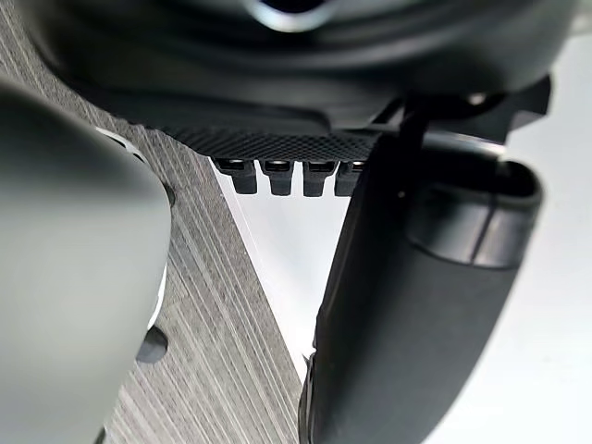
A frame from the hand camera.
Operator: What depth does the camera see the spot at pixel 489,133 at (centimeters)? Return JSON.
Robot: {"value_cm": 4.5}
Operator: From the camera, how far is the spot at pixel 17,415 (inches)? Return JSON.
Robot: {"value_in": 3.7}
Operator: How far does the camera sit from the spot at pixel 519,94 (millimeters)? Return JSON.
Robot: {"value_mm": 45}
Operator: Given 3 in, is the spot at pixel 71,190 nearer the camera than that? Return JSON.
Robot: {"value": false}
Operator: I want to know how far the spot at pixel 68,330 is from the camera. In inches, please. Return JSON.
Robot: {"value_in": 4.4}
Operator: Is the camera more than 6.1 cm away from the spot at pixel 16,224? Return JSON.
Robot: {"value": true}
